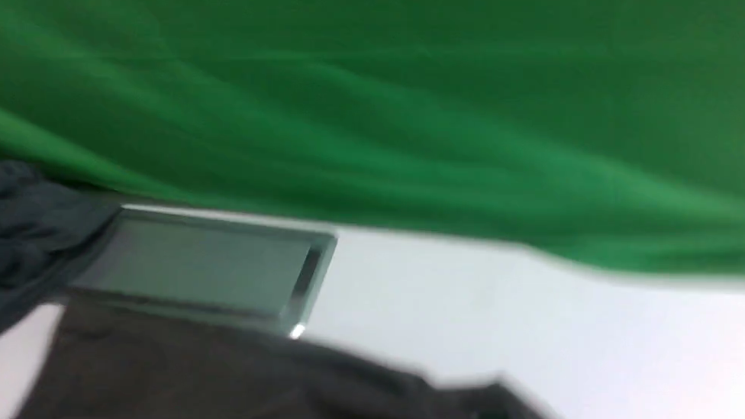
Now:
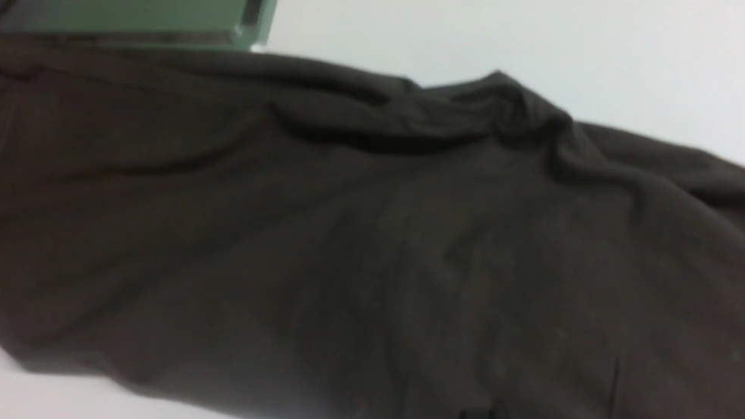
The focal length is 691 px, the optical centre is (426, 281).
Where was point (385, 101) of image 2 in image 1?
[402, 395]
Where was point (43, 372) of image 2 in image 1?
out of view
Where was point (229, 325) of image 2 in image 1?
out of view
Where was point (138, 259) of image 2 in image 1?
out of view
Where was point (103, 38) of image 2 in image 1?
[167, 308]
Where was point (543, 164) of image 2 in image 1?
out of view
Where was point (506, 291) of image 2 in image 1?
out of view
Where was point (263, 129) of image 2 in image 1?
[295, 407]
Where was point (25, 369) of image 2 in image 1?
out of view
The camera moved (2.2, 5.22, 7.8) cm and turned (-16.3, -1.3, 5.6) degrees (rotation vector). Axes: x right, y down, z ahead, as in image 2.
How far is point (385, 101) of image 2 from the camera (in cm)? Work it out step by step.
Same point in image 1: (402, 395)
Lens distortion: small
Without the rotation = (402, 395) rotated by (16.3, 1.3, -5.6) degrees = (419, 198)
Disparity in y = 198 - 101 = 97 px
Pixels from centre = 198 - 281 = -83 px
Depth = (focal length * move down - pixels from centre * move ahead) / disparity = (691 * 5.22 - (-83) * 7.8) / 97 = (3607.02 - (-647.4)) / 97 = 4254.42 / 97 = 43.9 cm
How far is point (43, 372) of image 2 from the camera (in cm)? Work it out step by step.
Same point in image 1: out of view, so can't triangulate
Estimated depth ≈ 41.2 cm
